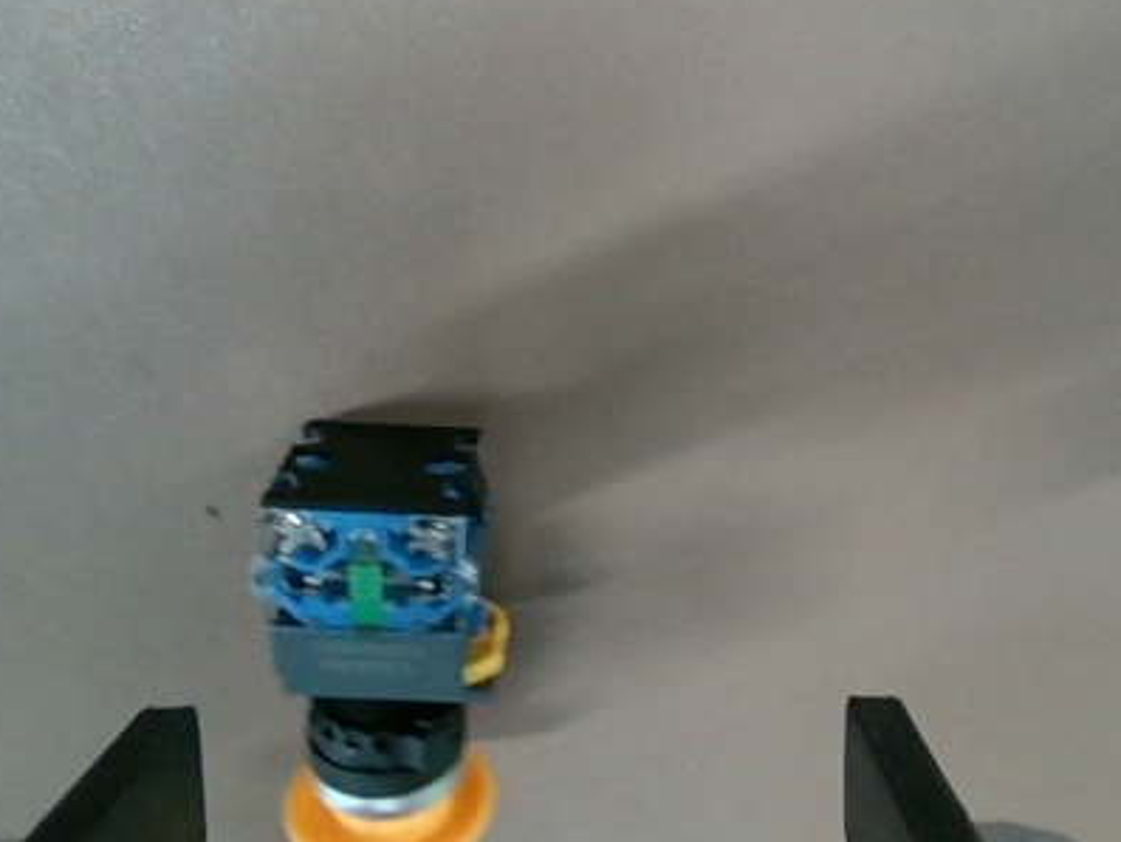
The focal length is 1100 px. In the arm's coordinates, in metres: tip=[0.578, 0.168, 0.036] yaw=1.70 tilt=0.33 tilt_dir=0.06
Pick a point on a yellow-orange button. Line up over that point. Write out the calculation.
Yellow-orange button: at (376, 642)
Spot straight below the gripper: (549, 541)
Error right in the picture ≈ -0.027 m
Error up in the picture ≈ 0.000 m
Picture right, in the arm's axes = (cos(yaw), sin(yaw)) = (cos(1.70), sin(1.70)) = (-0.129, 0.992)
Picture up, in the arm's axes = (-sin(yaw), cos(yaw)) = (-0.992, -0.129)
Move = error right · picture right + error up · picture up = -0.027 · (-0.129, 0.992) + 0.000 · (-0.992, -0.129) = (0.003, -0.027) m
Target = tip + move = (0.578, 0.168) + (0.003, -0.027) = (0.581, 0.141) m
Length of the move = √(0.003² + (-0.027)²) = 0.027 m
Lined up before the move (within 0.02 m)? 0.027 ≥ 0.02, so no
